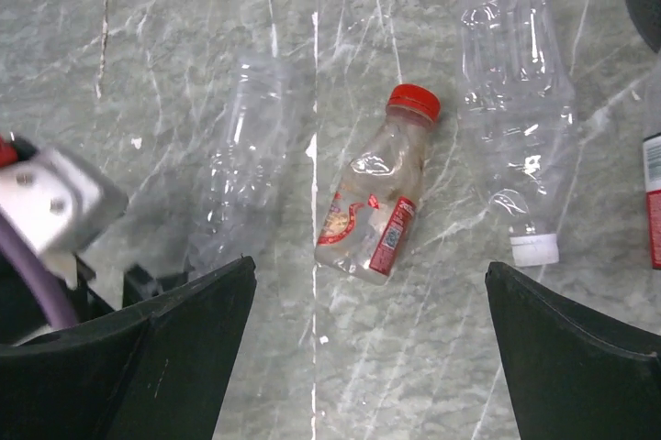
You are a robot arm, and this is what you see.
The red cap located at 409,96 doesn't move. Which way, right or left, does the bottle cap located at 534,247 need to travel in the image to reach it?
left
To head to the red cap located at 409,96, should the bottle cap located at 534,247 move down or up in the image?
up
